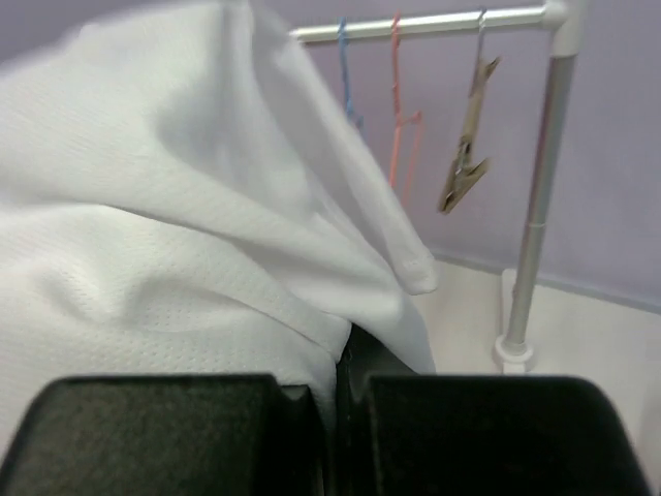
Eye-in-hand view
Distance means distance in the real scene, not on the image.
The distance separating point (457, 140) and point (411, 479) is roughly 730 mm.
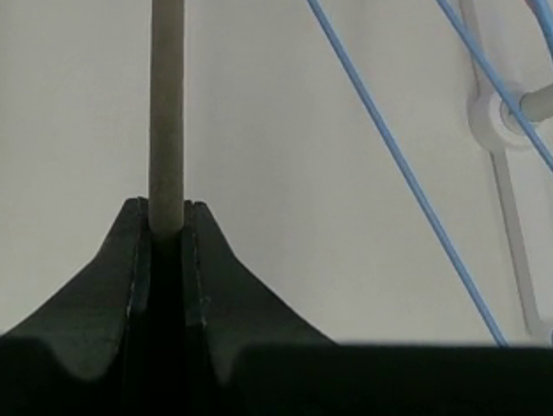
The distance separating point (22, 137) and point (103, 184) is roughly 71 mm.
